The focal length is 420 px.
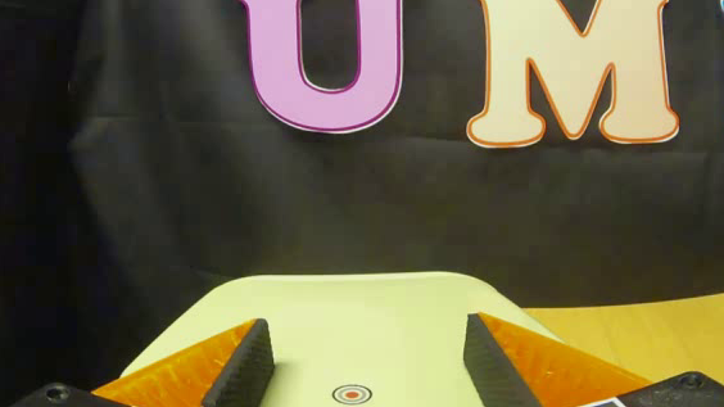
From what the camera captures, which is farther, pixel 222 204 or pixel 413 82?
pixel 222 204

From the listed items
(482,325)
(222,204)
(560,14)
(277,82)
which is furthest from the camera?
(222,204)

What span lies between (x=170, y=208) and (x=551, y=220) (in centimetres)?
68.1

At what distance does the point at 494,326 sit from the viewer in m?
0.146

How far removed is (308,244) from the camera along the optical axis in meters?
0.715

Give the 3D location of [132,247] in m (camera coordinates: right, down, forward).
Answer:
(-0.469, 0.119, 0.753)

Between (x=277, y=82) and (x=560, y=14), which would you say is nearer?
(x=560, y=14)

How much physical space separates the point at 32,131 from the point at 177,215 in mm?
338

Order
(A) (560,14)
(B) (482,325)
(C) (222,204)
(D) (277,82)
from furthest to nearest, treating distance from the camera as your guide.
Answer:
(C) (222,204) → (D) (277,82) → (A) (560,14) → (B) (482,325)

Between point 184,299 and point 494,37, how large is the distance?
82.0 centimetres

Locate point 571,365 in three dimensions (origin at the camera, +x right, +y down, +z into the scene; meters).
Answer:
(0.064, 0.060, 0.108)

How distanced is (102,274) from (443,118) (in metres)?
0.793

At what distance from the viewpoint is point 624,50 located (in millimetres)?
462

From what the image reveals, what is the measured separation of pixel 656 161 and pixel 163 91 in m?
0.831

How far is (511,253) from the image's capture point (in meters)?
0.624

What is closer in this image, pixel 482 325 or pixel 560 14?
pixel 482 325

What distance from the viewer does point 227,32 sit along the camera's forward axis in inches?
22.52

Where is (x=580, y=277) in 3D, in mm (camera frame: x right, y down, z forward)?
(364, 156, 614)

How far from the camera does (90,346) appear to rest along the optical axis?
2.398 feet

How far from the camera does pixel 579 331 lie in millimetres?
551

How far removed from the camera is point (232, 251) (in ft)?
2.526

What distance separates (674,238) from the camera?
54.4 centimetres

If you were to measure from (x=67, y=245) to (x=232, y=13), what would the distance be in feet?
1.982
